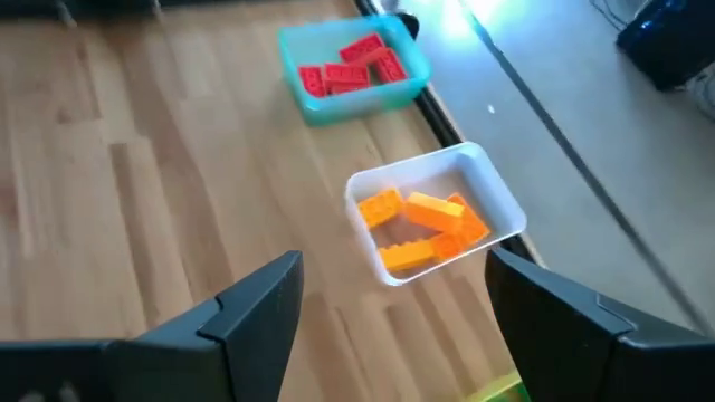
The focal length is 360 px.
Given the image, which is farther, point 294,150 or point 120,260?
point 294,150

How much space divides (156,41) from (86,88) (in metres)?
0.113

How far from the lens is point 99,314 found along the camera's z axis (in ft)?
1.119

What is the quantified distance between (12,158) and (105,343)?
49.9 cm

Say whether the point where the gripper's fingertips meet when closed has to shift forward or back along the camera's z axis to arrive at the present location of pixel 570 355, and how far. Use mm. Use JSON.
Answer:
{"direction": "back", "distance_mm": 40}

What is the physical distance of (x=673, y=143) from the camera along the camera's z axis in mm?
2042

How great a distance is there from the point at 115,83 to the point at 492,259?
0.523 m

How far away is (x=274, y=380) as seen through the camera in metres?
0.083

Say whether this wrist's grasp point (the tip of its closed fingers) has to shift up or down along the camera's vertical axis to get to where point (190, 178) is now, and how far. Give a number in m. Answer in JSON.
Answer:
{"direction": "up", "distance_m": 0.046}

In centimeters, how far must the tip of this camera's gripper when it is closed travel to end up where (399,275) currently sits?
32.6

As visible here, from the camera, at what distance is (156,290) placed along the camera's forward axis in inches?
14.23

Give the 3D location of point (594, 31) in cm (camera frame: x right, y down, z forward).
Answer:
(151.2, -111.7, 236.2)

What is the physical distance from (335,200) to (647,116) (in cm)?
240.5

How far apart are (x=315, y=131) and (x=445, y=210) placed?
0.661ft

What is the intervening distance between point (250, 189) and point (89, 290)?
0.185m

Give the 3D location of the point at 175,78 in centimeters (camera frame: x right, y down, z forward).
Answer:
(-24.9, -16.3, 47.6)

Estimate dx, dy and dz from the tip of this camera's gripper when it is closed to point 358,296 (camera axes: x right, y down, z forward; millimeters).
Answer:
(-18, 87, 295)

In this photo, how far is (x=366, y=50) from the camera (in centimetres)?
53.0

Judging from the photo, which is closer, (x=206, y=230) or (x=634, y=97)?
(x=206, y=230)

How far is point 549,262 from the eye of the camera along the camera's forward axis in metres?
1.499

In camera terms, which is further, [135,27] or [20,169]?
[135,27]

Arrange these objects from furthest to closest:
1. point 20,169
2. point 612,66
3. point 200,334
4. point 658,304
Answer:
point 612,66
point 658,304
point 20,169
point 200,334

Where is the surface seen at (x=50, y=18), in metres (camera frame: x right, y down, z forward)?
(-0.413, -0.241, 0.474)

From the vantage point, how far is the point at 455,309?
424 millimetres

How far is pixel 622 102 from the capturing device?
2.096m

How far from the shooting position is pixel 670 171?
6.340ft

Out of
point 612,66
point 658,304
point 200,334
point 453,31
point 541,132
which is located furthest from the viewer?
point 612,66
